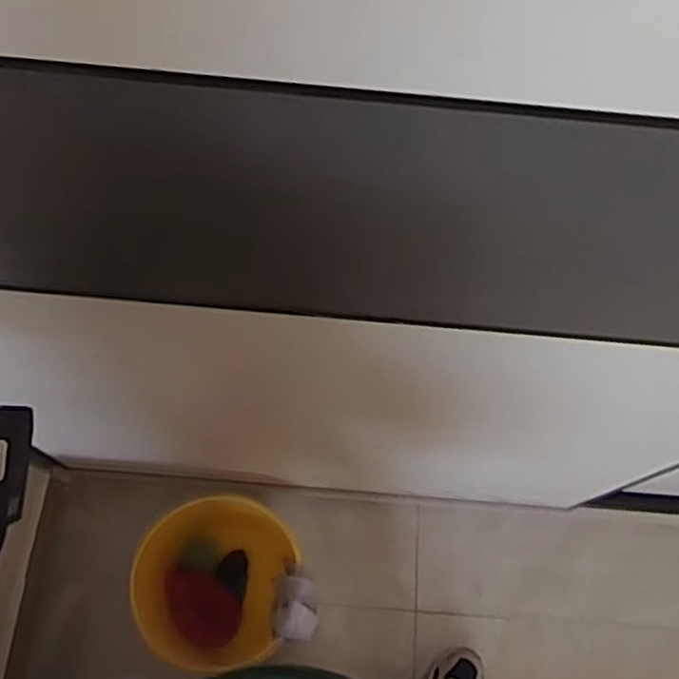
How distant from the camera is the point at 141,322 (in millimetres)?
1080

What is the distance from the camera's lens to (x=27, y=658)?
44.09 inches

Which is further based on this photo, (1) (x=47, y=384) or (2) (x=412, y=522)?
(2) (x=412, y=522)

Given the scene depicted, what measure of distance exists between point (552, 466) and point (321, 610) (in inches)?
19.19

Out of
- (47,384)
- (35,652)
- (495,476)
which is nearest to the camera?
(47,384)

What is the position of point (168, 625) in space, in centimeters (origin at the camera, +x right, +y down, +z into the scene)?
(-26.5, 44.4, 109.3)

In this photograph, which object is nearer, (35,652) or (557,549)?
(35,652)

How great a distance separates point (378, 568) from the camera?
4.172 feet

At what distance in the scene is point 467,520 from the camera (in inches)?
50.93

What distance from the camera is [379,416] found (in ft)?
4.201

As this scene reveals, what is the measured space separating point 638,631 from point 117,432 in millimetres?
981

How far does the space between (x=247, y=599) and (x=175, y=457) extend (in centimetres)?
28.8

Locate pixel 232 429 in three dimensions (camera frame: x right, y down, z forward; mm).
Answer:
(-184, 155, 1212)

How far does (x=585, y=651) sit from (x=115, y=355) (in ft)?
3.147

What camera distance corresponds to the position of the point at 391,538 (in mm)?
1282

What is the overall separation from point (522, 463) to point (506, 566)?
7.42 inches

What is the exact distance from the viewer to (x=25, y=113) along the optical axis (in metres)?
0.546

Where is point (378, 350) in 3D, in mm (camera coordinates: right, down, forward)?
(71, 20, 1263)

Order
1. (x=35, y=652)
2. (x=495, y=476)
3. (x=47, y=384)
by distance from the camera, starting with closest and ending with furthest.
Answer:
(x=47, y=384), (x=35, y=652), (x=495, y=476)

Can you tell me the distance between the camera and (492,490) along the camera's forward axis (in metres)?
1.293

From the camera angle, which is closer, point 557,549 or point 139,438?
point 139,438

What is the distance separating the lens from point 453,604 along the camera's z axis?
1.259 metres

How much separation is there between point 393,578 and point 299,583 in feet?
0.939
